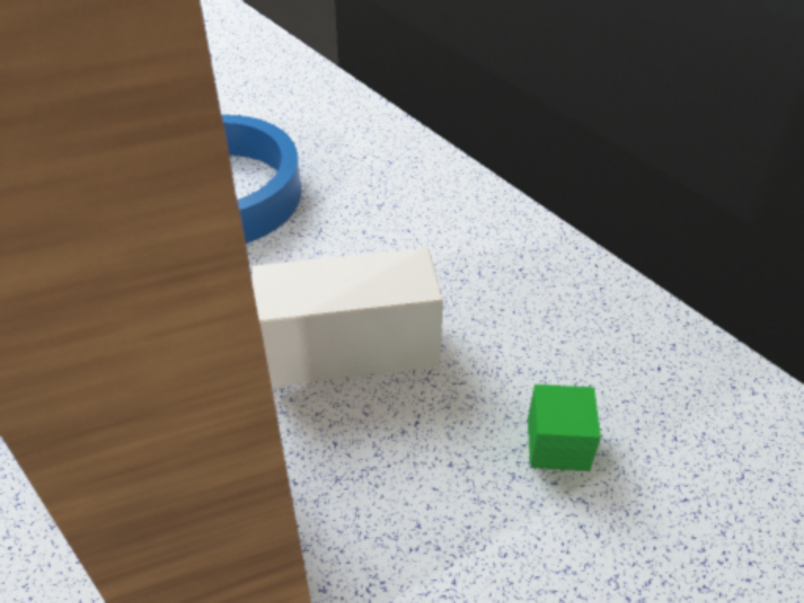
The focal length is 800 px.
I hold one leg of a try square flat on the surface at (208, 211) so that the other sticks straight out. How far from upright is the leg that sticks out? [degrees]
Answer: 90
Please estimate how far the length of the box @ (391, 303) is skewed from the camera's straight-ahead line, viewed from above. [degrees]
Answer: 80
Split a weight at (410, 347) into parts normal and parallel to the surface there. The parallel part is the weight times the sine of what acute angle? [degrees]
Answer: 90
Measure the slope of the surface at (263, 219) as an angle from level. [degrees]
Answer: 90
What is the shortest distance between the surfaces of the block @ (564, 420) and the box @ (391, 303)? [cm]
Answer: 4.8
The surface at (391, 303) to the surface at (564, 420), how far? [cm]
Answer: 8.6
